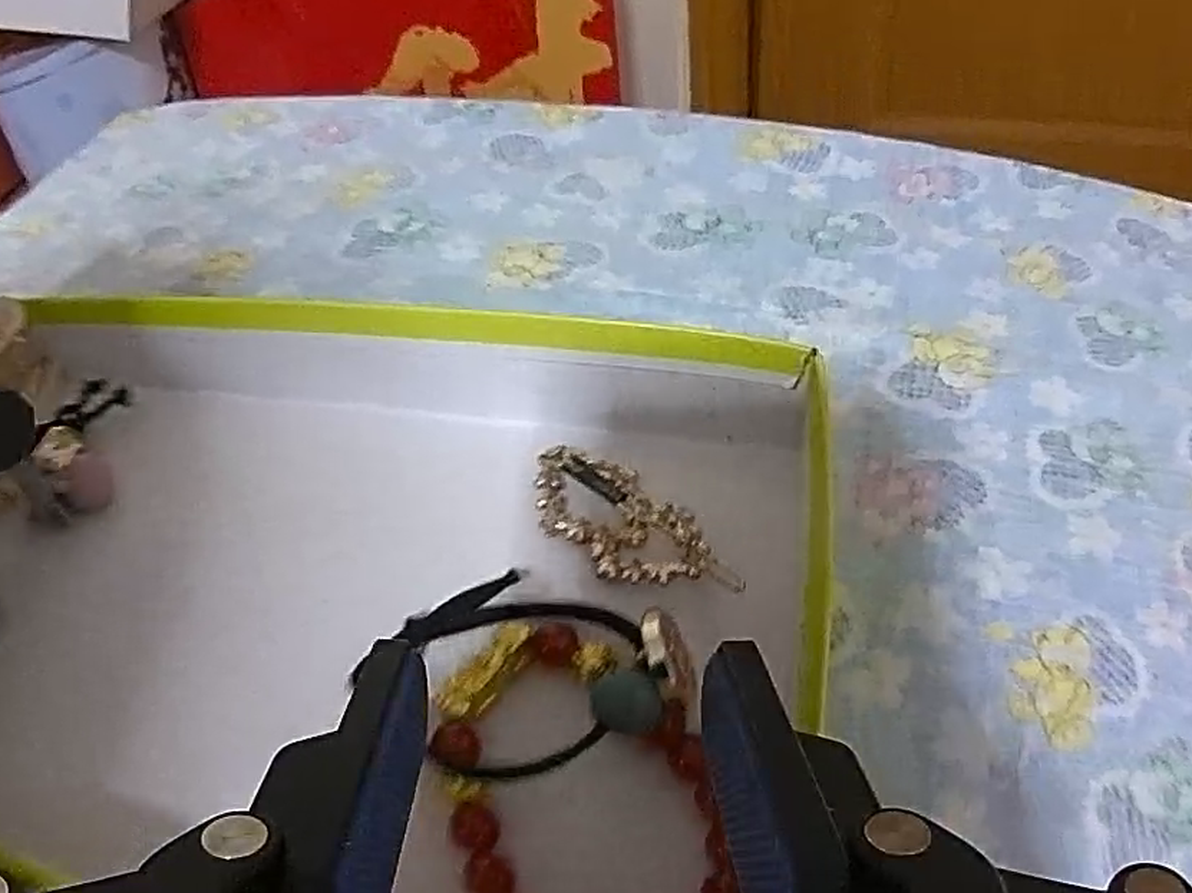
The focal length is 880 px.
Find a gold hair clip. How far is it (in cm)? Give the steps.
Position in the image: (630, 525)
Edge pixels: (598, 576), (657, 499)
Size in pixels = √((657 − 598)² + (576 − 499)²) = 97 px
Actual size ≈ 2.2 cm
Depth = focal length × actual size ÷ size in pixels = 880 × 2.2 ÷ 97 = 20.0 cm
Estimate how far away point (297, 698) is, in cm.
17.7
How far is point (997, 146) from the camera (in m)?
0.92
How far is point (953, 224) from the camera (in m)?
0.28
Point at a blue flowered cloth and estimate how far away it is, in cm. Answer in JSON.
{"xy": [1139, 417], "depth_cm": 21.1}
